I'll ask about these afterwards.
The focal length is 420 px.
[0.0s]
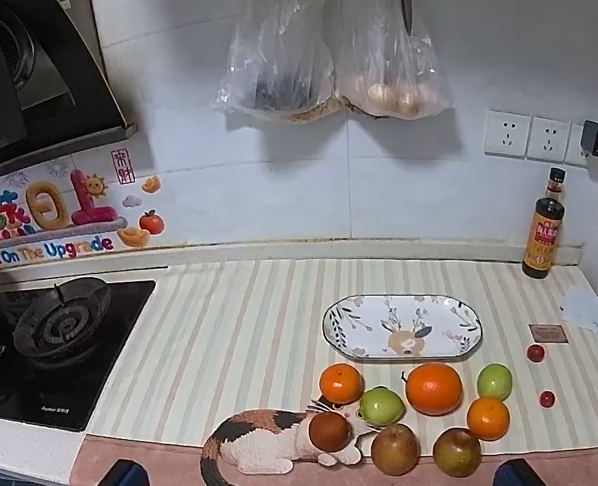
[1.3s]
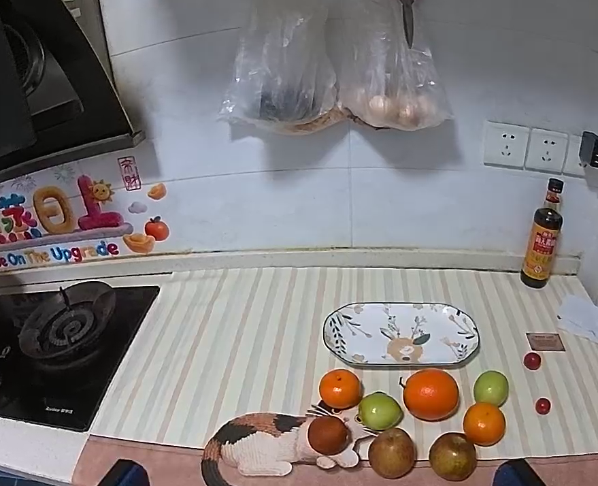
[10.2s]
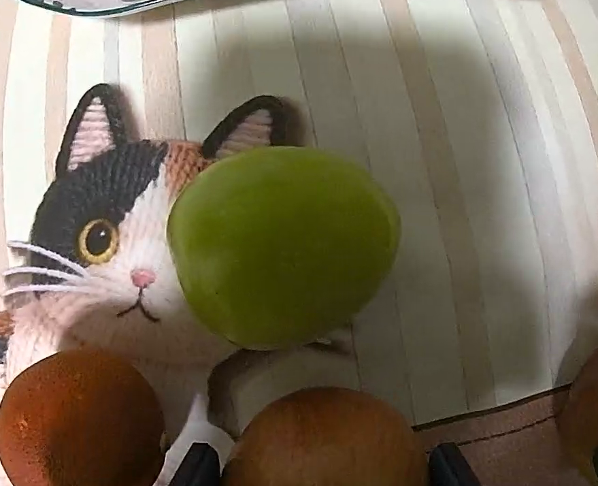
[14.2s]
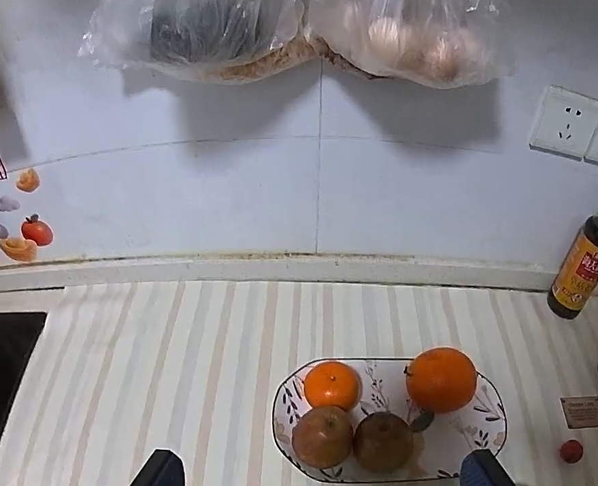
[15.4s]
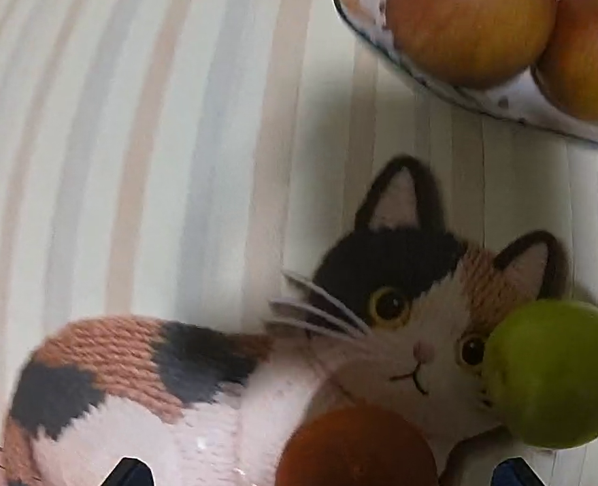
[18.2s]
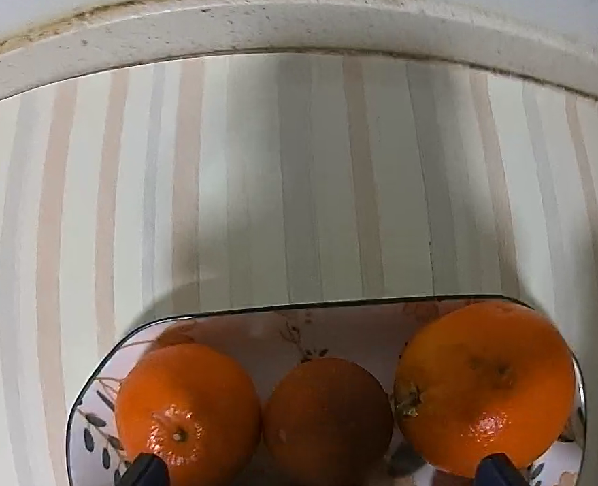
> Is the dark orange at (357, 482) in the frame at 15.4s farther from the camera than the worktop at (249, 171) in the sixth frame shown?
No
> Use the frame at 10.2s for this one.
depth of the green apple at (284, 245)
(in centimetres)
9.2
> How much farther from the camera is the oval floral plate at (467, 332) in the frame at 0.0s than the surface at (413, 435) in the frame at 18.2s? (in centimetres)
52.6
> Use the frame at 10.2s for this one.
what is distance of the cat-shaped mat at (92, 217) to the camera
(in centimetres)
13.9
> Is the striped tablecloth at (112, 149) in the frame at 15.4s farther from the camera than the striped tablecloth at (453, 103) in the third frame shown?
Yes
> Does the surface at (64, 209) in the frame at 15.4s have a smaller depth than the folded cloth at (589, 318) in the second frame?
Yes
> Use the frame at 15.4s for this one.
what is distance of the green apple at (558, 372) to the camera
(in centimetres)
10.4
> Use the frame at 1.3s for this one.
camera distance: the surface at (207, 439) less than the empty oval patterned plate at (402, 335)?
Yes
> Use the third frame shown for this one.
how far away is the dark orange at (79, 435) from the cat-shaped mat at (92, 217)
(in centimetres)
8.0
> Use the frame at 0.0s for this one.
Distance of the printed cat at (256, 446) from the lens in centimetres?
53.6
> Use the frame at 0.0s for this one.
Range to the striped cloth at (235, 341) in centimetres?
72.5
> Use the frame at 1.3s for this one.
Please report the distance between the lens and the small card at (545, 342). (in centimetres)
67.1
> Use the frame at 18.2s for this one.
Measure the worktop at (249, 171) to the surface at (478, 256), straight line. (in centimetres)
13.4
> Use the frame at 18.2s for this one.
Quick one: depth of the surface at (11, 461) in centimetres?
17.5
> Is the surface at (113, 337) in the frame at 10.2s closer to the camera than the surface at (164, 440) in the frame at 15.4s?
Yes
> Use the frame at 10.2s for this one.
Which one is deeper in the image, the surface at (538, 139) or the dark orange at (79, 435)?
surface at (538, 139)
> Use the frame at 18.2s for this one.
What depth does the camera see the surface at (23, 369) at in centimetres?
18.8
